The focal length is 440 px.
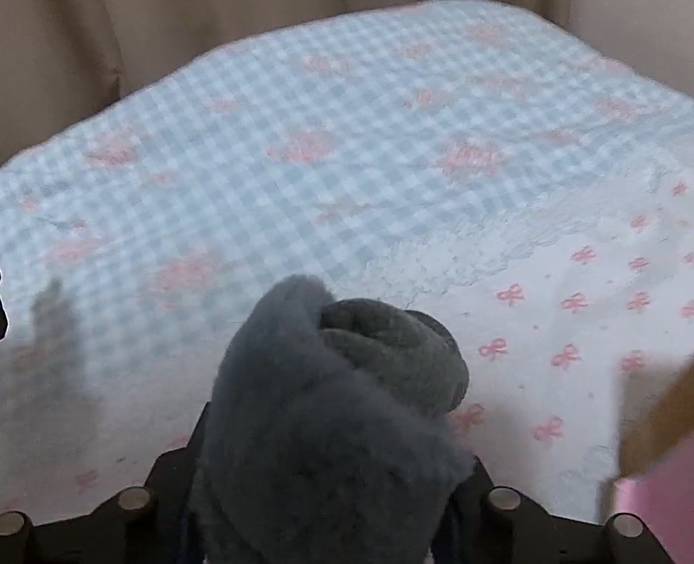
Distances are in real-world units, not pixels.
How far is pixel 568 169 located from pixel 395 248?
0.15 m

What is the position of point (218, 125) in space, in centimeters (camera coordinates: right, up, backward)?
(-10.3, 12.9, -33.3)

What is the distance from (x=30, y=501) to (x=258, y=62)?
388mm

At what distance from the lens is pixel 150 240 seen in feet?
0.89

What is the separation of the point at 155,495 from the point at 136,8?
566mm

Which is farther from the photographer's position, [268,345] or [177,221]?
[177,221]

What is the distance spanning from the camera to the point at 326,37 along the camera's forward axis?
1.277 ft

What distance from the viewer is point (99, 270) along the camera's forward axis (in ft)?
0.86

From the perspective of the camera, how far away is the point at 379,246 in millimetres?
246

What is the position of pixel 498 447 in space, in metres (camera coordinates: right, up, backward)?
(0.065, -0.068, -0.168)

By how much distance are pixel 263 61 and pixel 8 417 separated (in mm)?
357

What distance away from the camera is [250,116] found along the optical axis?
1.103 ft

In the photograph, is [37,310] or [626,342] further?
[37,310]

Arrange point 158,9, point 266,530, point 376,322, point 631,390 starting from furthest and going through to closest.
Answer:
point 158,9
point 631,390
point 376,322
point 266,530

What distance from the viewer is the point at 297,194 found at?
0.918ft

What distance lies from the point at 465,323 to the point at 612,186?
168 mm

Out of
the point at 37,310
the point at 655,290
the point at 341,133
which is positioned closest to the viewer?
the point at 655,290

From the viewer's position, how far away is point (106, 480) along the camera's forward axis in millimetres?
172

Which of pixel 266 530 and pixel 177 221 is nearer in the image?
pixel 266 530

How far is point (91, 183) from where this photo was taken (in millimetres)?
312

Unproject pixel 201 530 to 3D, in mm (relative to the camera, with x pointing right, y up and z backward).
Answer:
(-27, -47, -71)

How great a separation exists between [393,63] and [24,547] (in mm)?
417

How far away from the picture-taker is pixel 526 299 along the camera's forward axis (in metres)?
0.21
